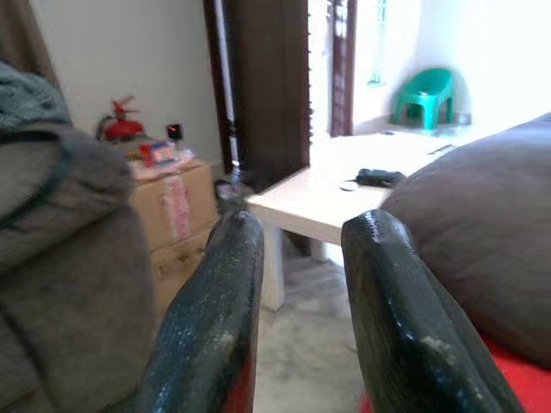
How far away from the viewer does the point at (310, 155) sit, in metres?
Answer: Approximately 1.129 metres.
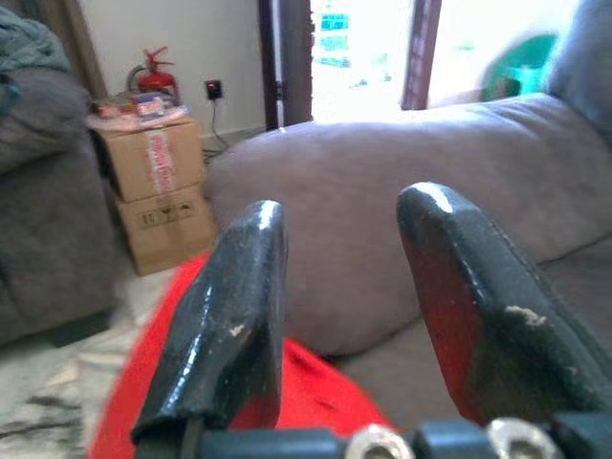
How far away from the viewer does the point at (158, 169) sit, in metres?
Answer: Approximately 1.064 metres.
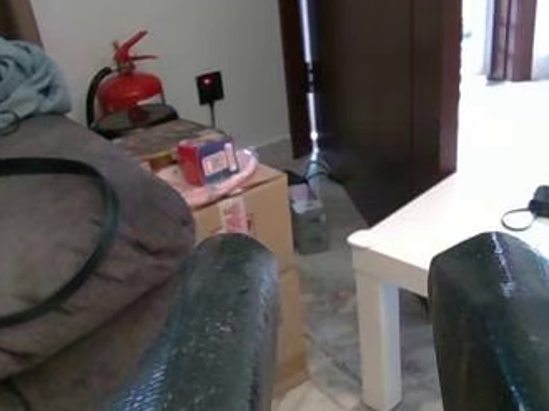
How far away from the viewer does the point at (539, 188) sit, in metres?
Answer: Approximately 1.100 metres.
